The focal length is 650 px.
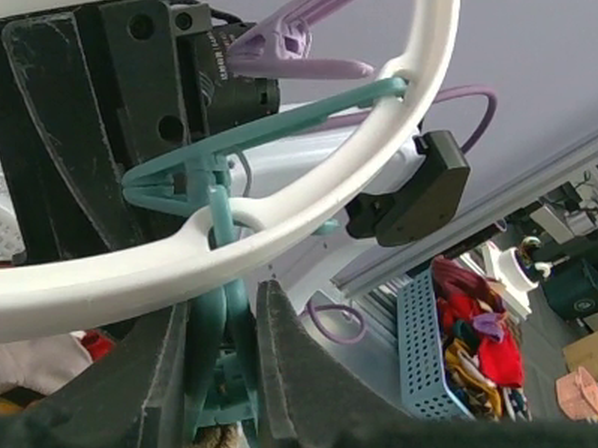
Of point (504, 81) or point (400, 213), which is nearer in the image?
point (400, 213)

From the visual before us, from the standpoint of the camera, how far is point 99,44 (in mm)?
192

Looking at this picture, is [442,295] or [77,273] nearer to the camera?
[77,273]

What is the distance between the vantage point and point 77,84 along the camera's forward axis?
0.606 feet

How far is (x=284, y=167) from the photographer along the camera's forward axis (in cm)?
36.8

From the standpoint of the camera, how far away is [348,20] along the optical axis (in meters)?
0.813

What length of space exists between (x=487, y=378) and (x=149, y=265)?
100.3 cm

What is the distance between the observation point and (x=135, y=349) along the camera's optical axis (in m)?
0.094

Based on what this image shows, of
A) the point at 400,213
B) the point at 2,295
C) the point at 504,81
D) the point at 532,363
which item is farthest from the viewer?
the point at 532,363

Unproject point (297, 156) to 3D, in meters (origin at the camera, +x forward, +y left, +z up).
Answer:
(0.375, 0.002, 0.039)

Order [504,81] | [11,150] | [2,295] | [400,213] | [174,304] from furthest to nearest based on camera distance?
[504,81] → [400,213] → [11,150] → [174,304] → [2,295]

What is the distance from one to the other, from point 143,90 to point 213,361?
0.334ft

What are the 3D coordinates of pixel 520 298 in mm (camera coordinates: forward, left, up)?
(1581, -516, -175)

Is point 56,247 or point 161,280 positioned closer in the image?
point 161,280

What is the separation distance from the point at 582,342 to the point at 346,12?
433.9 centimetres

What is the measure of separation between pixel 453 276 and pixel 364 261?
0.547 feet

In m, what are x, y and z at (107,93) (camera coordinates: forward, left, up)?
(0.192, 0.059, 0.040)

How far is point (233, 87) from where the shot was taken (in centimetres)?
29.7

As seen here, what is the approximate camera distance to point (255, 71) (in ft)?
0.968

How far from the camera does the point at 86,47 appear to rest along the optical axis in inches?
7.53

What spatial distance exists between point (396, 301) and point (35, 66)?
1101mm

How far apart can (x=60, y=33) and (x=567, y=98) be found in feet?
2.696

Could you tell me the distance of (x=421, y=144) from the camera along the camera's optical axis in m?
0.428
